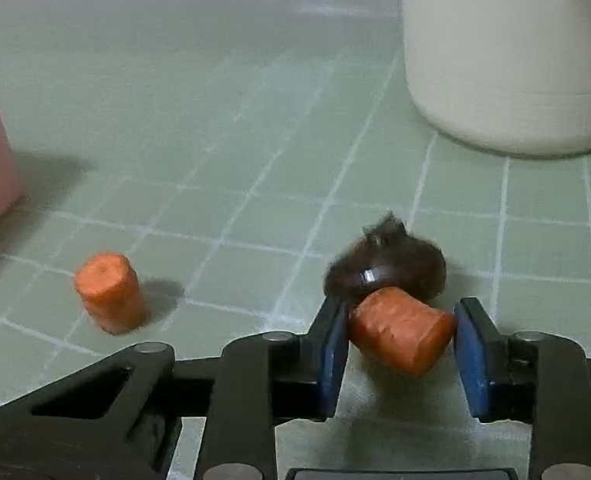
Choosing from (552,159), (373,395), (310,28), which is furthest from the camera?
(310,28)

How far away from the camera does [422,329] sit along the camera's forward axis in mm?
135

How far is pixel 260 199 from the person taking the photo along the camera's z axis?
10.06 inches

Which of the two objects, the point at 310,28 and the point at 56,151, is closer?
the point at 56,151

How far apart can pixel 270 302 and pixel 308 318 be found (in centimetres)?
1.7

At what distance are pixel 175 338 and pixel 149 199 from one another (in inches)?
3.58

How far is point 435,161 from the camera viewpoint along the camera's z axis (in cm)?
25.9

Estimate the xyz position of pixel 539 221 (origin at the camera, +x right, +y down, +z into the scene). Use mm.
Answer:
(97, -6, 217)

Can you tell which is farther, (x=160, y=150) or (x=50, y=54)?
(x=50, y=54)

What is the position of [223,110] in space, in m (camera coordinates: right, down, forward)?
(-0.043, -0.073, 0.326)

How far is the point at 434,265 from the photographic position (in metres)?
0.17

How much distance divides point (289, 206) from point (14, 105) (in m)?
0.27

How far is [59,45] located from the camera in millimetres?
529

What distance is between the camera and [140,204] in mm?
265

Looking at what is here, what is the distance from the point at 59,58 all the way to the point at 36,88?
5.7 centimetres

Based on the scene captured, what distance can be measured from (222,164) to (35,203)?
0.337 ft

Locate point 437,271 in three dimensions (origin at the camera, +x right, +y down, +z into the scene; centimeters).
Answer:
(4.2, 1.0, 17.0)

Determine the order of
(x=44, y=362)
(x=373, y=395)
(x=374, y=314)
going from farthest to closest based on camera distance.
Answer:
(x=44, y=362), (x=373, y=395), (x=374, y=314)

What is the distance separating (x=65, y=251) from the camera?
0.25 metres

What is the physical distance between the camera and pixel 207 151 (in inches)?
11.56

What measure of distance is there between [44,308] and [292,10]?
0.29m

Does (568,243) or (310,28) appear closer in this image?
(568,243)

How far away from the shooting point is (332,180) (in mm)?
259
